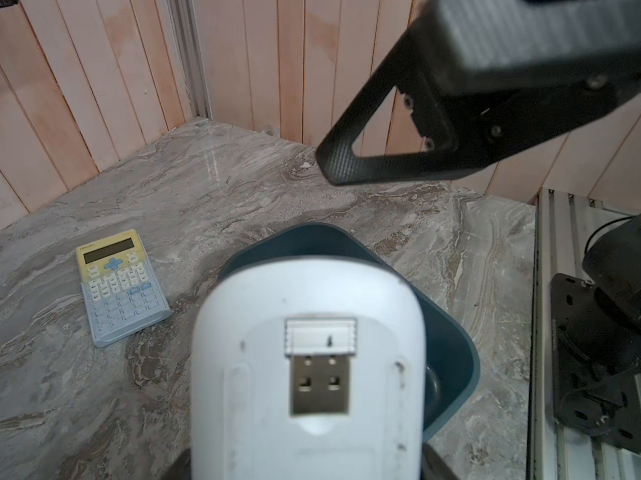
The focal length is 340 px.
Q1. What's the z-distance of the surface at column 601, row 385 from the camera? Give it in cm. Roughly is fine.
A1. 33 cm

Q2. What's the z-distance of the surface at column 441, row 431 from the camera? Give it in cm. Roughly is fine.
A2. 30 cm

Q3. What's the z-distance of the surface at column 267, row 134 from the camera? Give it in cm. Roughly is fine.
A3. 78 cm

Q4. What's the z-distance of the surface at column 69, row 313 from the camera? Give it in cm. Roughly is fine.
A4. 37 cm

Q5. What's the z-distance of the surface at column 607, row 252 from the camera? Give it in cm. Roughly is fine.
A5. 31 cm

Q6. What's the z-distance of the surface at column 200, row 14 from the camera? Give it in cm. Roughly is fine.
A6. 68 cm

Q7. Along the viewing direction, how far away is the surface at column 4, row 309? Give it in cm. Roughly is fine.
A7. 37 cm

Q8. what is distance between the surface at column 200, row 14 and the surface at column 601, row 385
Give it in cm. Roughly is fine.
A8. 83 cm

